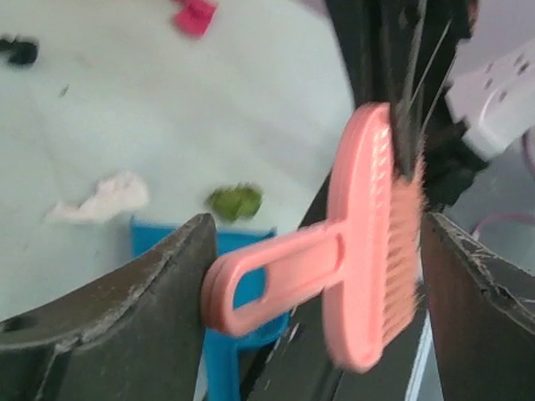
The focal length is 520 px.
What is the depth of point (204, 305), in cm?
11.7
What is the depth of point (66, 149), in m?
0.437
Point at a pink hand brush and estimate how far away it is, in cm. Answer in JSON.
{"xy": [345, 259], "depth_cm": 19.6}
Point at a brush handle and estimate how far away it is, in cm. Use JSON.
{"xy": [298, 259], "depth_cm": 16.6}
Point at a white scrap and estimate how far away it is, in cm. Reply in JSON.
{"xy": [119, 196], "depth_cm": 41.9}
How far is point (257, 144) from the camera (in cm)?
53.5
